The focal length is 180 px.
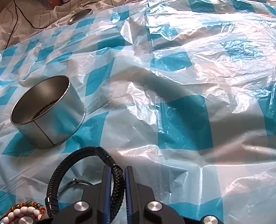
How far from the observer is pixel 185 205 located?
123 millimetres

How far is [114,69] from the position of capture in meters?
0.256

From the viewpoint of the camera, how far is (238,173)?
0.130 m

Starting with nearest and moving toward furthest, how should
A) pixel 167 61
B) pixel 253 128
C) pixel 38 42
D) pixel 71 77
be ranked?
pixel 253 128 → pixel 167 61 → pixel 71 77 → pixel 38 42

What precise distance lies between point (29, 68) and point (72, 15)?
0.346 metres

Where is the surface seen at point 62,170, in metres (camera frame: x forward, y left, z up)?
(0.147, 0.069, -0.053)

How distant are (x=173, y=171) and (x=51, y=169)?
13.2cm

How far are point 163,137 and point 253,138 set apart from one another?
0.091m

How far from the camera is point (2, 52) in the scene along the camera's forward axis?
539 millimetres

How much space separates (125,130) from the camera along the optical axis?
182 millimetres

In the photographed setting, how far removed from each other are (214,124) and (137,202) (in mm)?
114

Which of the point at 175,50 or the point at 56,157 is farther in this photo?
the point at 175,50

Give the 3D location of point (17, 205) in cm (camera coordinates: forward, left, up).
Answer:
(14.4, 13.1, -10.1)

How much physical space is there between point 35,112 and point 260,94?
304 mm

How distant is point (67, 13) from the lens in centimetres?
67.0

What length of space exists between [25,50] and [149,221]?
26.80 inches

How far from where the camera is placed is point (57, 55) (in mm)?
407

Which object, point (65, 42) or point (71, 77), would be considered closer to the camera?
point (71, 77)

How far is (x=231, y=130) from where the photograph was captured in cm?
15.5

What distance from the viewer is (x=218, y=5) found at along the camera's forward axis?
347mm

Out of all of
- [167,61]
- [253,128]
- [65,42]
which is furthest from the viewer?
[65,42]

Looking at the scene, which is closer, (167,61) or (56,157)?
(56,157)

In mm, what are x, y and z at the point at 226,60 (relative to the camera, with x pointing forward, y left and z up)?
(208, -117, 69)
